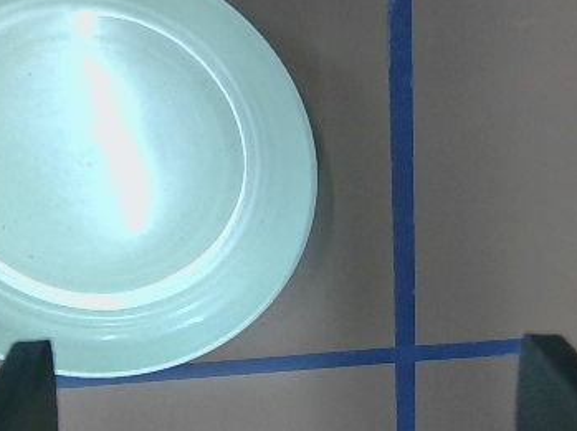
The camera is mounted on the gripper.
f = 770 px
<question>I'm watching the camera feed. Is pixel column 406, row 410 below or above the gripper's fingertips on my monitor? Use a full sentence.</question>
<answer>Pixel column 406, row 410 appears below the gripper's fingertips in the frame.</answer>
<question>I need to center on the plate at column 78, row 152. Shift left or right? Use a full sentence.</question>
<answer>Relative to the gripper, the plate at column 78, row 152 is on the left.</answer>
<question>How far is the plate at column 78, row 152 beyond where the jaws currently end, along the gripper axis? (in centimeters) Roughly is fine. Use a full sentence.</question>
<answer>Projected onto the approach axis, the distance from the fingertips to the plate at column 78, row 152 comes to 18 cm.</answer>
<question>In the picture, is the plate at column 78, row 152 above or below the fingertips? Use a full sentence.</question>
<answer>The plate at column 78, row 152 appears above the fingertips in the picture.</answer>
